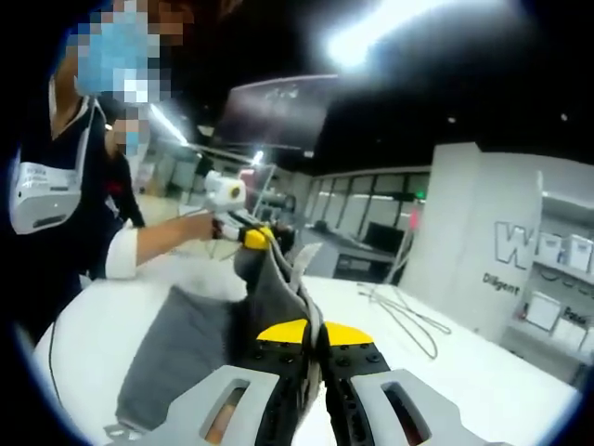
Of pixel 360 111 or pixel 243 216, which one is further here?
pixel 360 111

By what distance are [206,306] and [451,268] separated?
2.572 m

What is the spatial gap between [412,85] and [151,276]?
2640 mm

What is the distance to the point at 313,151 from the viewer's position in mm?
597

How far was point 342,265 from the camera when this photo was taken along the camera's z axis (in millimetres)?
2342

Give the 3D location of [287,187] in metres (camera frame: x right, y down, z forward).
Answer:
(-0.693, -1.439, 6.250)

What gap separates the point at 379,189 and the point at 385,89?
285.0cm

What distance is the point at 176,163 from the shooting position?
4486 mm

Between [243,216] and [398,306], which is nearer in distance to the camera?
[243,216]

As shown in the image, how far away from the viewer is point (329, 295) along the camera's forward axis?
652 millimetres

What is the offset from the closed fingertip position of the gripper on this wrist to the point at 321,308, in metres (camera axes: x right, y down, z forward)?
(0.026, 0.167, 0.413)

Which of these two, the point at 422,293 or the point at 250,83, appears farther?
the point at 422,293

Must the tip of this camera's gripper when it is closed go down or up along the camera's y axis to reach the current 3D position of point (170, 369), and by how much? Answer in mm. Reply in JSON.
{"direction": "down", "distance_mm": 134}

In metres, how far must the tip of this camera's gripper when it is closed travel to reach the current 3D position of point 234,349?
0.243

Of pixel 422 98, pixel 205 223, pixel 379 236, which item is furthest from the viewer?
pixel 379 236

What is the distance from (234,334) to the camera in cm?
31.3

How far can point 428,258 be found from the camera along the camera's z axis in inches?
88.67

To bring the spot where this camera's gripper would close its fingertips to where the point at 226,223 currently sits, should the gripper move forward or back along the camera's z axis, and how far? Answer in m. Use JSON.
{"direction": "forward", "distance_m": 0.213}

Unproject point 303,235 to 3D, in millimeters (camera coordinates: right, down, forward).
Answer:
(-70, 55, 2903)

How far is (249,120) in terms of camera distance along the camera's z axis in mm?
720

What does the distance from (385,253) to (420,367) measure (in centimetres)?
251.7

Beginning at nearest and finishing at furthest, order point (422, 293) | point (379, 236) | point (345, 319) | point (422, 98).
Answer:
point (345, 319) < point (422, 98) < point (422, 293) < point (379, 236)

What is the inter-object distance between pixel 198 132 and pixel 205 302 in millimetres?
5915

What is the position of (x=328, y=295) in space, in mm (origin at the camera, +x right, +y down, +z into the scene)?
(67, 218, 655)

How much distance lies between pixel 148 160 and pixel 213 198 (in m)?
5.993

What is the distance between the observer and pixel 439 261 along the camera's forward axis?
6.940 feet

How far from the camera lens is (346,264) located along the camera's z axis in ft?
7.744
